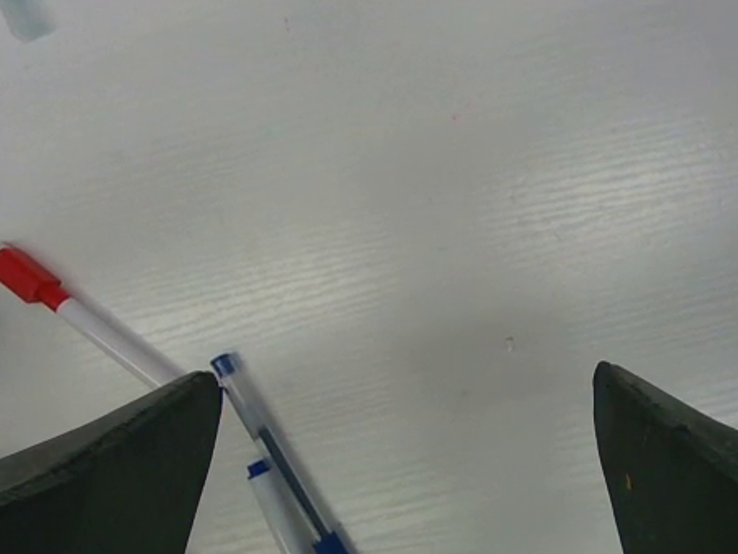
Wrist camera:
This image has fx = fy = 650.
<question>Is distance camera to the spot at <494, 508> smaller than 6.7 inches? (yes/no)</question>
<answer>no</answer>
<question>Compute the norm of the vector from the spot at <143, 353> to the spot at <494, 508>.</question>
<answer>The spot at <143, 353> and the spot at <494, 508> are 6.1 inches apart.</answer>
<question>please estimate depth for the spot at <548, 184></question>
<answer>The z-distance from the camera to the spot at <548, 184> is 9.6 inches.</answer>
